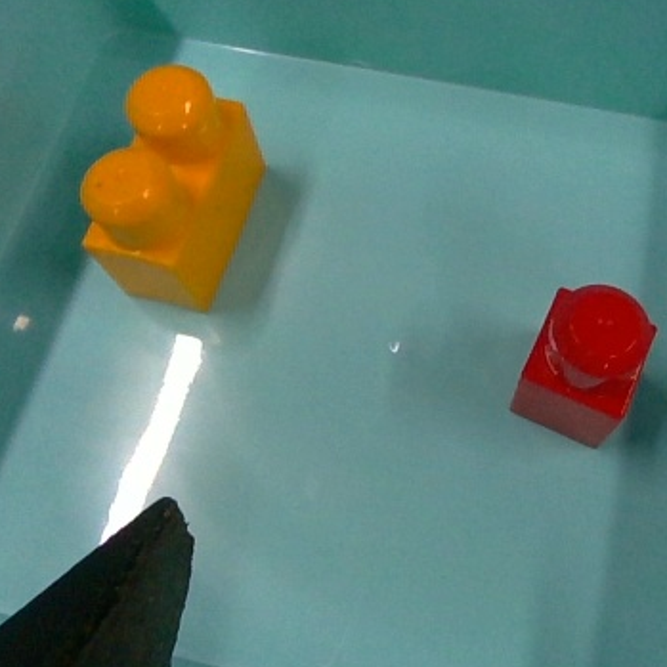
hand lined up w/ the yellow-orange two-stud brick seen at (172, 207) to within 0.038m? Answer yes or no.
No.
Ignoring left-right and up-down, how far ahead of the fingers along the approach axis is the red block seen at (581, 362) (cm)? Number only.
9.0
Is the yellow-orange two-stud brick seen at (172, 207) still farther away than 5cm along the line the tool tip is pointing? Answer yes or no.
Yes.
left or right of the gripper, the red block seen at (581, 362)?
right
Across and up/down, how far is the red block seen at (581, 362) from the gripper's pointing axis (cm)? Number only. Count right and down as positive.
2.8, 3.5
